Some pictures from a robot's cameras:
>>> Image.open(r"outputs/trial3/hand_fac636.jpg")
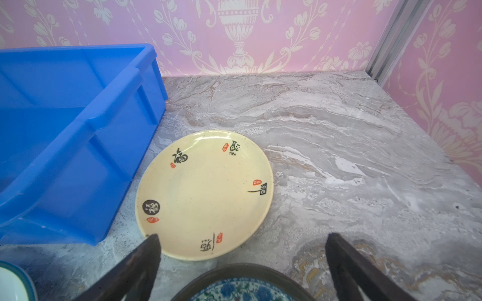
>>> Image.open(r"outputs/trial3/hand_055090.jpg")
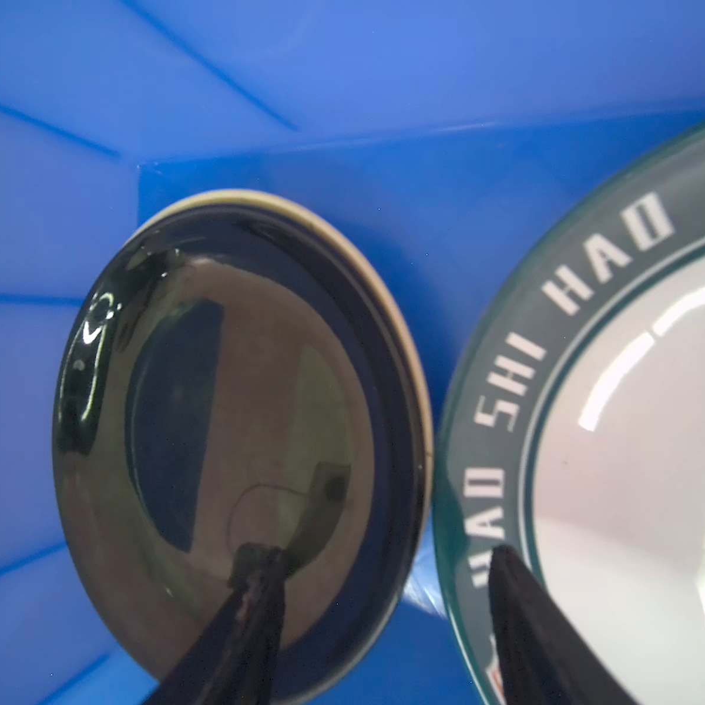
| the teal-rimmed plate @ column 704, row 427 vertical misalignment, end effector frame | 3 centimetres up |
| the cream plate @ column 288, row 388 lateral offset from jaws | 3 centimetres to the left |
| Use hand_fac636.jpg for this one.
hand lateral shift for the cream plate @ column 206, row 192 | 4 centimetres to the left |
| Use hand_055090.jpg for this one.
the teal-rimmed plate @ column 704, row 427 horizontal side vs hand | right |
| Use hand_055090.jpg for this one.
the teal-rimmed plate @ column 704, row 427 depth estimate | 10 centimetres |
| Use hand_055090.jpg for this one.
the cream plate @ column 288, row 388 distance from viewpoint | 13 centimetres |
